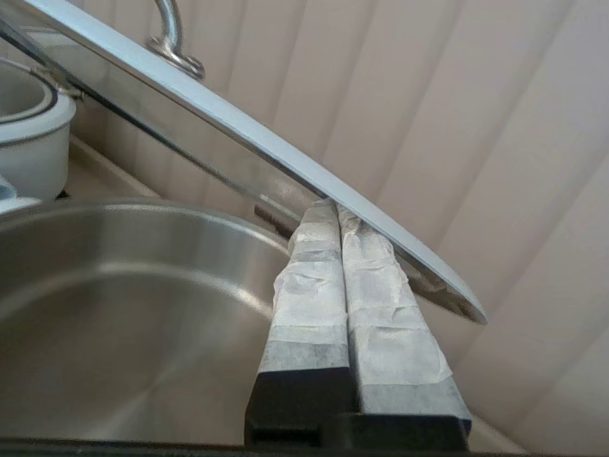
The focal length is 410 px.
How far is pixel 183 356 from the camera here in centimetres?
36.8

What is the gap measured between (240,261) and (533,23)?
1.070 feet

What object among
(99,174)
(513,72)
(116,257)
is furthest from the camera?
(99,174)

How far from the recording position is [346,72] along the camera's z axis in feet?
1.290

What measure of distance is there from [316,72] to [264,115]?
0.082m

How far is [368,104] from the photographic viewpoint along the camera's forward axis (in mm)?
390

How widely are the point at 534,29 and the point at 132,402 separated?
423 mm

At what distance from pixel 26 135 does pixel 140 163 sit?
0.605 ft

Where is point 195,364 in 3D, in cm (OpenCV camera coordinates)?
(-9.8, 12.2, 36.4)

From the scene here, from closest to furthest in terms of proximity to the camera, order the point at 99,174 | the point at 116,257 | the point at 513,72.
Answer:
the point at 513,72
the point at 116,257
the point at 99,174

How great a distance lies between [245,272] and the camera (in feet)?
1.399

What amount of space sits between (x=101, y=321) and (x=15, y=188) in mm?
193

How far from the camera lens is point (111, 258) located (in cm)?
39.3

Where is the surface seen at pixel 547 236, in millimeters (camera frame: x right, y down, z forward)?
(199, 7, 332)

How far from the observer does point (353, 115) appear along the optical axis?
0.403 meters

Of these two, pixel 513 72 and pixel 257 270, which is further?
pixel 257 270

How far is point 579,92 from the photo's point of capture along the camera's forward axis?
295mm

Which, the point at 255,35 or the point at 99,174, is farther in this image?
the point at 99,174

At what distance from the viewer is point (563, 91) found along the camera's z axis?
30.0cm

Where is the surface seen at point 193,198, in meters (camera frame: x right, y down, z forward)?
(-0.151, -0.041, 0.557)

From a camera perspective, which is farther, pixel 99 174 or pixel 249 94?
pixel 99 174

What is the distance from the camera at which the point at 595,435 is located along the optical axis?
35.0 centimetres

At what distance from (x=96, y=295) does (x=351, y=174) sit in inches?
10.72
